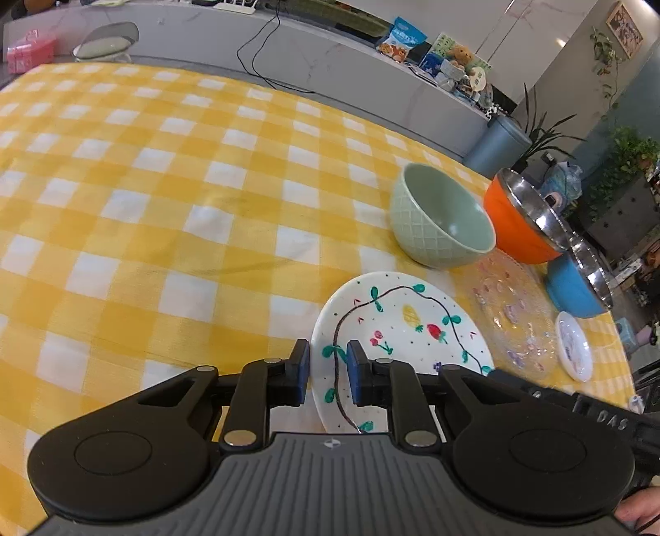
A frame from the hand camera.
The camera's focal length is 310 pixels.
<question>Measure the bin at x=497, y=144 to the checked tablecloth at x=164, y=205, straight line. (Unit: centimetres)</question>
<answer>167.8 centimetres</answer>
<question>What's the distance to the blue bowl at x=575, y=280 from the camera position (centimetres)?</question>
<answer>28.8 centimetres</answer>
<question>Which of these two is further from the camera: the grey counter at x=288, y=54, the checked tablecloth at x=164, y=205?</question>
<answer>the grey counter</answer>
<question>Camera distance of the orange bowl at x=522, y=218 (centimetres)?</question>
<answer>27.2 centimetres</answer>
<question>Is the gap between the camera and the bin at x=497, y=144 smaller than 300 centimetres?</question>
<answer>yes</answer>
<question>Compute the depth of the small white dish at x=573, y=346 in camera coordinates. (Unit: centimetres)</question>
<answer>30.2 centimetres</answer>
